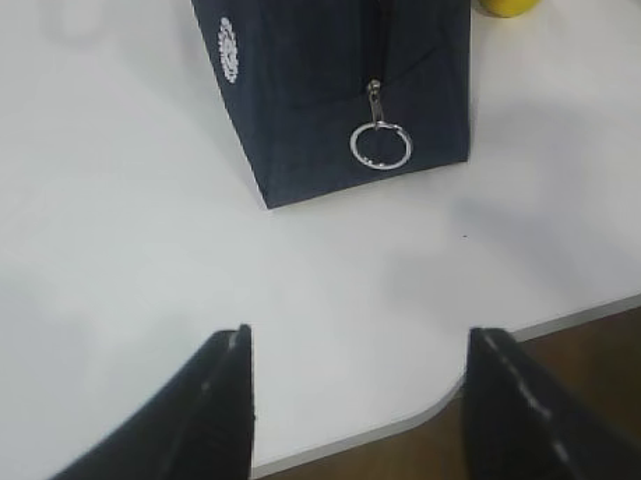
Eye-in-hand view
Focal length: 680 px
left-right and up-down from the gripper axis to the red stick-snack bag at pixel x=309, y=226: Not in the image
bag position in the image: x=327, y=31
